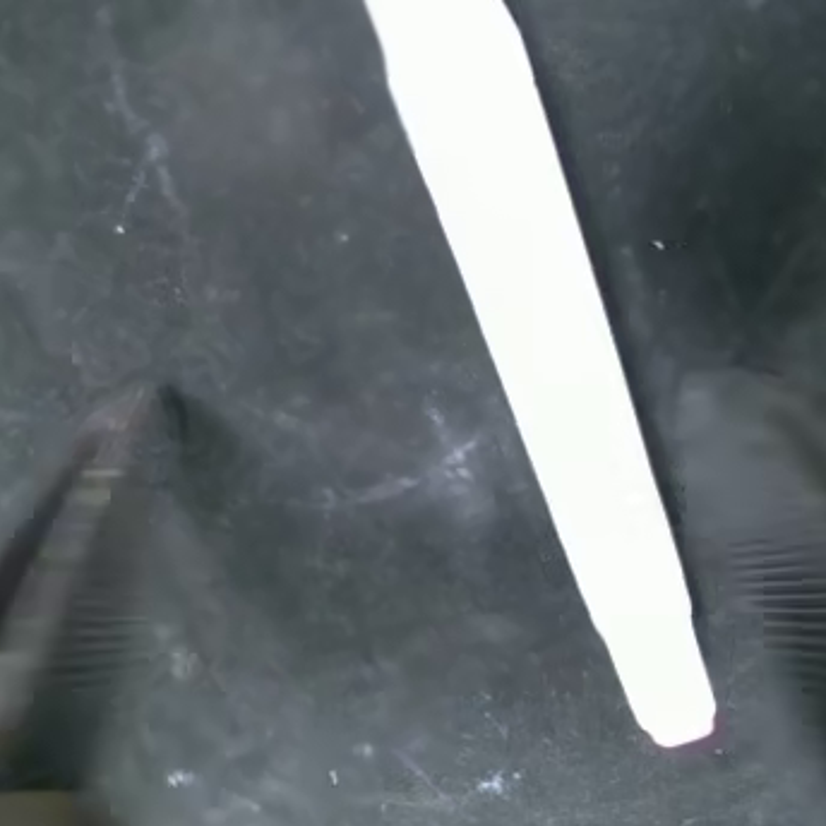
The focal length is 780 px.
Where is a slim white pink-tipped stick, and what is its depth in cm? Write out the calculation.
Location: (548, 358)
Endpoints: (500, 381), (619, 343)
Span in pixels = sqrt((619 - 500)**2 + (381 - 343)**2) = 125 px
Actual span ~ 1.8 cm
Distance = focal length * actual span / span in pixels = 780 * 1.8 / 125 = 11.2 cm
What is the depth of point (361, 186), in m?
0.106
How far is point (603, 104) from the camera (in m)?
0.102
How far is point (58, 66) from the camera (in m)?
0.099
